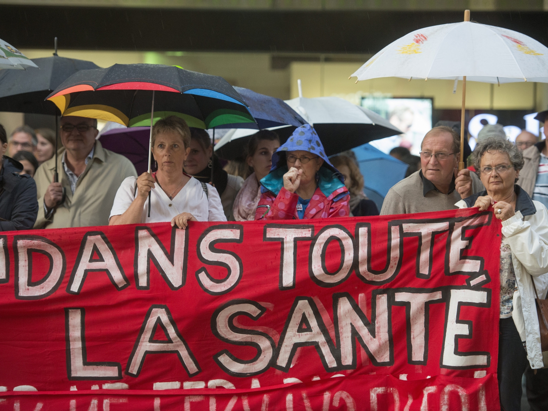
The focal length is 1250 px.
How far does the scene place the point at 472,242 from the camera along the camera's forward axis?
24.6ft

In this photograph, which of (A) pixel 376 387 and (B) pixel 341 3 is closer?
(A) pixel 376 387

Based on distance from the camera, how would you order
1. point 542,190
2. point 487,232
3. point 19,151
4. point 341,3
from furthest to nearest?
point 341,3, point 19,151, point 542,190, point 487,232

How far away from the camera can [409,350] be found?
749cm

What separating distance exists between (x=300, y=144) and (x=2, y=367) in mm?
2479

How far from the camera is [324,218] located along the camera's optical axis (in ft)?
25.8

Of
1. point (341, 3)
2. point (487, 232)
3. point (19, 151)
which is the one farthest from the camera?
point (341, 3)

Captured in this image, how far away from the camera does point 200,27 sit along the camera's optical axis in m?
20.0

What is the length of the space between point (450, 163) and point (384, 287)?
102cm

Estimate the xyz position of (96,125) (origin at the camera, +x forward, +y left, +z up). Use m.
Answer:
(10.46, 1.49, 0.67)

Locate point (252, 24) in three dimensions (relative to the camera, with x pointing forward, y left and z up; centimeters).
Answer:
(1998, 34, 290)

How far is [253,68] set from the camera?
66.3 ft

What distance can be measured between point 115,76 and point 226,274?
141cm

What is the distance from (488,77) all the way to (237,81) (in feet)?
39.9

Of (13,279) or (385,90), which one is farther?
(385,90)

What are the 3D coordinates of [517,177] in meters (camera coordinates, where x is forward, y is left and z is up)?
(7.46, -1.46, 0.17)

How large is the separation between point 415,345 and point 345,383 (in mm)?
482

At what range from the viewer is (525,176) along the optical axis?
11106mm

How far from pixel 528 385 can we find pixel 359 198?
2.33m

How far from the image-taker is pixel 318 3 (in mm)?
19718

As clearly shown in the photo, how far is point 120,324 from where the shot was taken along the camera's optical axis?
7615 millimetres

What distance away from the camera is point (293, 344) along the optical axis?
7.54m

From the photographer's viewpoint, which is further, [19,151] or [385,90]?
[385,90]
